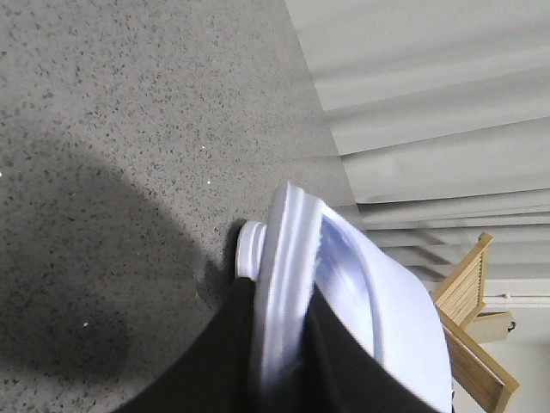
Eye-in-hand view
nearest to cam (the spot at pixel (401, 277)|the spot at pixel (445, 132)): spot at pixel (401, 277)
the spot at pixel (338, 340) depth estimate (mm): 82
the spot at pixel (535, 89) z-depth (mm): 654
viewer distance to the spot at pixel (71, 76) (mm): 214
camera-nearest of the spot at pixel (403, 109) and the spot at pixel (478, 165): spot at pixel (403, 109)
